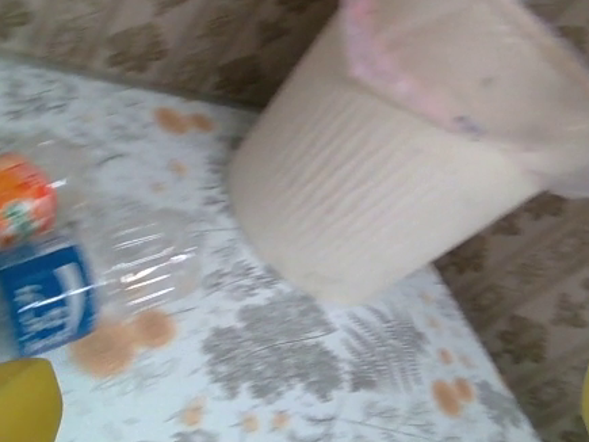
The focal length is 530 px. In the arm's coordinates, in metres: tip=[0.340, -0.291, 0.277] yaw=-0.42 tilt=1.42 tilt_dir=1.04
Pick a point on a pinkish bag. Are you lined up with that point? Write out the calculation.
Pinkish bag: pixel (374, 11)
Going straight down, the gripper lands: below the picture
Gap right in the picture ≈ 0.057 m
Gap up in the picture ≈ 0.316 m
Picture right, in the arm's axes = (cos(yaw), sin(yaw)) = (cos(-0.42), sin(-0.42)) = (0.913, -0.408)
Picture up, in the arm's axes = (-sin(yaw), cos(yaw)) = (0.408, 0.913)
Move = gap right × picture right + gap up × picture up = 0.057 × (0.913, -0.408) + 0.316 × (0.408, 0.913) = (0.181, 0.265) m
New position = tip + move = (0.340, -0.291) + (0.181, 0.265) = (0.521, -0.026) m
Distance to move = √(0.181² + 0.265²) = 0.321 m
Lined up (within 0.02 m)? 0.321 ≥ 0.02, so no
